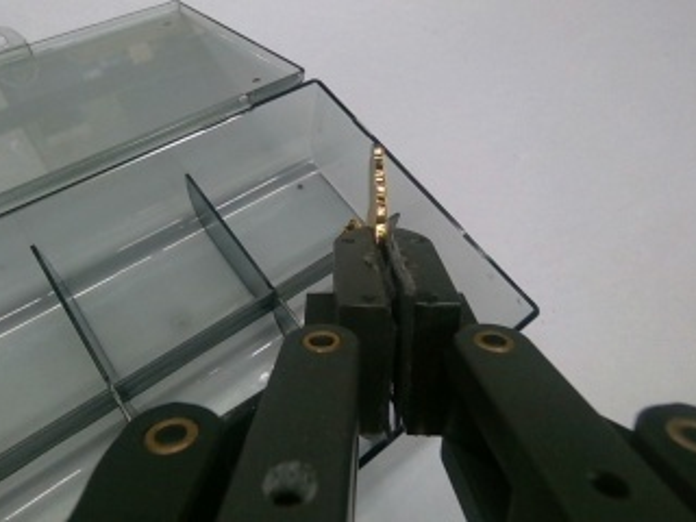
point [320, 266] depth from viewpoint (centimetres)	18
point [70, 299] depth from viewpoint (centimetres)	17
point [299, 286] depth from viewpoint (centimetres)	17
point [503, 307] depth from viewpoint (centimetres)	16
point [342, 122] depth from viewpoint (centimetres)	19
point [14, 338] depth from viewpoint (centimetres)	16
